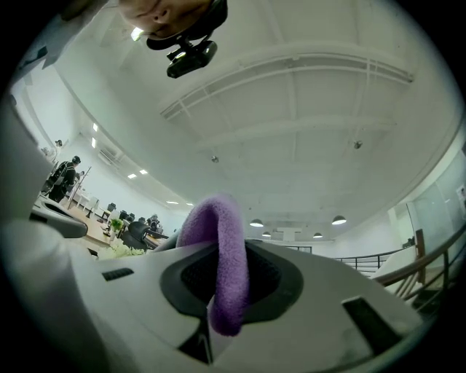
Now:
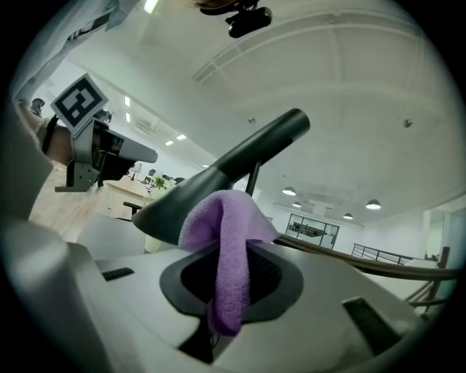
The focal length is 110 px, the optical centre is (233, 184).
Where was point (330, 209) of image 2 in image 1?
[299, 233]
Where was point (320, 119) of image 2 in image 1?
[278, 154]
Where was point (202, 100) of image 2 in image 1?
[168, 137]
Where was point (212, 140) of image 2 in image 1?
[175, 178]
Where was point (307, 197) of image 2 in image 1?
[275, 226]
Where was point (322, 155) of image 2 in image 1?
[283, 186]
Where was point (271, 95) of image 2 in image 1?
[233, 136]
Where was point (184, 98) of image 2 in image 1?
[150, 133]
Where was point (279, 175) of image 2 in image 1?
[245, 209]
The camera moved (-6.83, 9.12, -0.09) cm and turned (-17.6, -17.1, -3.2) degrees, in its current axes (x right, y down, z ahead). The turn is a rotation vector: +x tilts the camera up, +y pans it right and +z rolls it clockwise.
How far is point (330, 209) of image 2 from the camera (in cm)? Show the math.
Match in image 1: (299, 233)
Lens distortion: too large to triangulate
Depth ~ 504.3 cm
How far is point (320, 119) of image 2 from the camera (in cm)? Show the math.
Match in image 1: (278, 154)
Lens distortion: too large to triangulate
Depth ~ 200.8 cm
